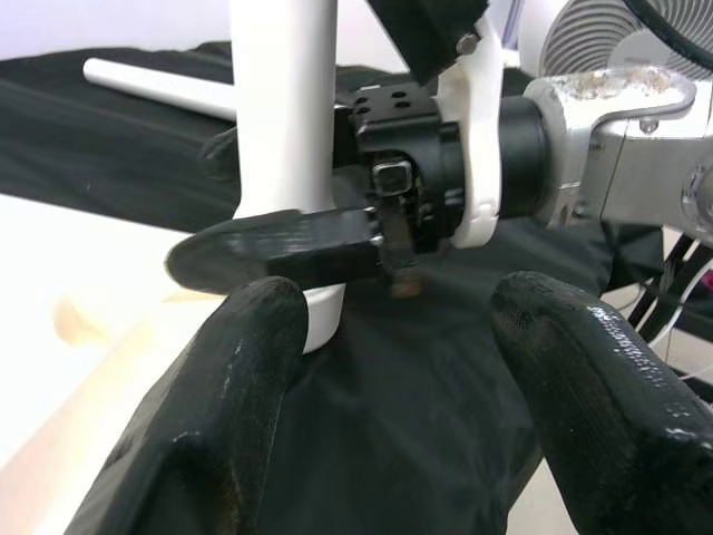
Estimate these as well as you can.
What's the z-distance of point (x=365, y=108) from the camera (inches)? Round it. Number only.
6
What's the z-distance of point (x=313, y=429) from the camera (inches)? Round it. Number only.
8
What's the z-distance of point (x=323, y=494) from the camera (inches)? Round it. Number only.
7
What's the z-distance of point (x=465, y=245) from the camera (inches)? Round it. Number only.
6
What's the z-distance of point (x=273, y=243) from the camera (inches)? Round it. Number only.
6
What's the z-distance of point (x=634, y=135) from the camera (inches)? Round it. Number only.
6
